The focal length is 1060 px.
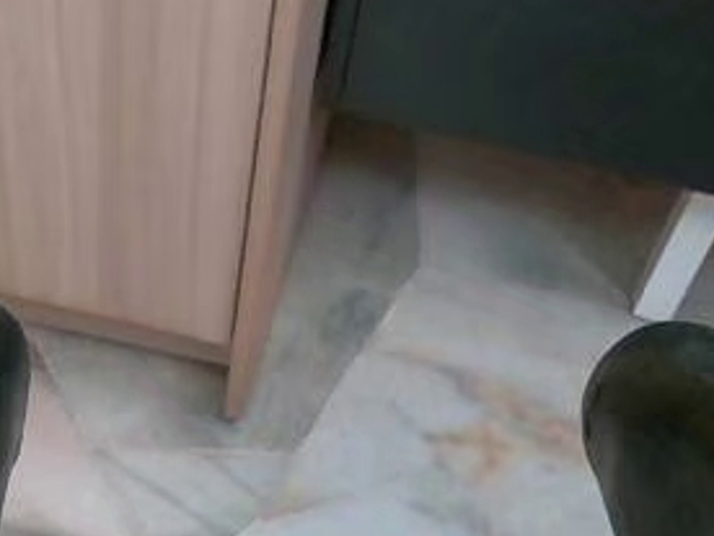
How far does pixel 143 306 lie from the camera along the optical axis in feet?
2.668

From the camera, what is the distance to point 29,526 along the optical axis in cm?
76.9

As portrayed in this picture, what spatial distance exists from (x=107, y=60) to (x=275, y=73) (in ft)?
0.364

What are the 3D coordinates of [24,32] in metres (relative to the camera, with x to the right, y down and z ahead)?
(-0.216, -0.153, 0.666)

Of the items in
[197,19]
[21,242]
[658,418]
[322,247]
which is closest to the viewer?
[658,418]

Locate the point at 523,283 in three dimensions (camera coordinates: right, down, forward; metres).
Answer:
(0.167, 0.017, 1.092)

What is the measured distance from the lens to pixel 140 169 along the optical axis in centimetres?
72.7

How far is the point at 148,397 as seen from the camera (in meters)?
0.886

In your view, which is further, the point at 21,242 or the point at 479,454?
the point at 479,454

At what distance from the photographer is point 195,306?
805 mm

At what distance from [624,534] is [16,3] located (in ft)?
2.074

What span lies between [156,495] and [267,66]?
35.8cm

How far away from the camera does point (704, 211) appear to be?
0.975 m

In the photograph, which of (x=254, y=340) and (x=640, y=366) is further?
(x=254, y=340)

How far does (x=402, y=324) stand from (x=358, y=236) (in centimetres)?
13.2

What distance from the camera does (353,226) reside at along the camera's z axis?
43.77 inches

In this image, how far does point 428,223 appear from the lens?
1.137 m

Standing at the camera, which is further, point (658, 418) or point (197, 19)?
point (197, 19)

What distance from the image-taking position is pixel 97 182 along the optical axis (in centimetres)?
73.9

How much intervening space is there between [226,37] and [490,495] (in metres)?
0.445

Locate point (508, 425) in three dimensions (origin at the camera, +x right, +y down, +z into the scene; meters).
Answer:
(0.131, 0.140, 0.939)

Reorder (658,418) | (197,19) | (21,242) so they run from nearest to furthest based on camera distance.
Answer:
(658,418) → (197,19) → (21,242)

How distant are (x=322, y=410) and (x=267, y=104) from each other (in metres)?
0.329
